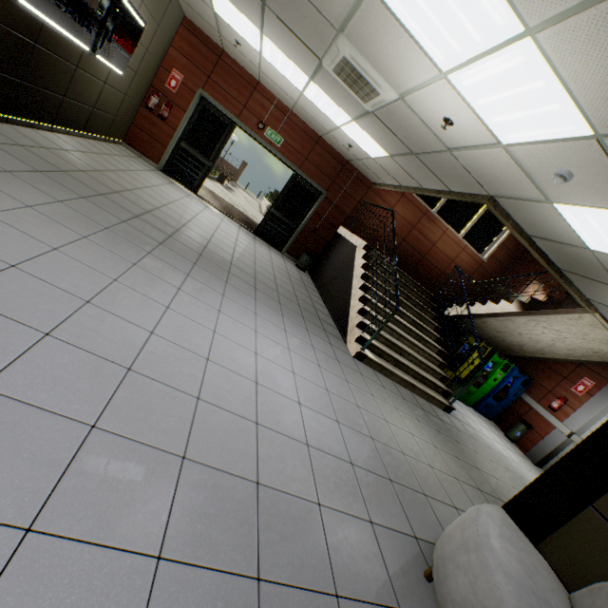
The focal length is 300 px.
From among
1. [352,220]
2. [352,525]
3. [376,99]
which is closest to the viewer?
[352,525]

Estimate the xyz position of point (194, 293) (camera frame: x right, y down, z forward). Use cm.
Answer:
(-127, -13, 353)

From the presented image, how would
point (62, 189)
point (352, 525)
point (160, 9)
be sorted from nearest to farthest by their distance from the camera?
point (352, 525) < point (62, 189) < point (160, 9)

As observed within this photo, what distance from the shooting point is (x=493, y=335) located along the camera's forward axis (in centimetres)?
841

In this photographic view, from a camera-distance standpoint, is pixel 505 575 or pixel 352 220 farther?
pixel 352 220

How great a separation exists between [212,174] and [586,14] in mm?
22626

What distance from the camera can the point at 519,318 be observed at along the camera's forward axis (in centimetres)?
710

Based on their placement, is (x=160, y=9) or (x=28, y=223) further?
(x=160, y=9)

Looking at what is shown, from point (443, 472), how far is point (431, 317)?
4571 millimetres

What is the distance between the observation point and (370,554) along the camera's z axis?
79.4 inches

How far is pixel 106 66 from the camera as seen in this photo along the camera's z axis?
5.33m

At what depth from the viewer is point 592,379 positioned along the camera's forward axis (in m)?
7.35

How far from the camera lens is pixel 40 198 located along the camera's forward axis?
10.2 feet

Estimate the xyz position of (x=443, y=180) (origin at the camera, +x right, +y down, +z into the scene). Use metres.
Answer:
(2.39, -2.13, 5.22)

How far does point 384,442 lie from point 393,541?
1245 mm

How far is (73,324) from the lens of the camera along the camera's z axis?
204cm

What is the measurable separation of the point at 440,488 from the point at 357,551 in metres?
1.89

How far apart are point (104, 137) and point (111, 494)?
311 inches

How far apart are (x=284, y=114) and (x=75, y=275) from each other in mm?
7445

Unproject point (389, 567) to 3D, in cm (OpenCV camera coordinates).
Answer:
(57, 176, 203)

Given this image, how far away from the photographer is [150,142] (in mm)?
7828

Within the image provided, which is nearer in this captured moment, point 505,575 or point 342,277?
point 505,575

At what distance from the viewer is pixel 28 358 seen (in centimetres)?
165
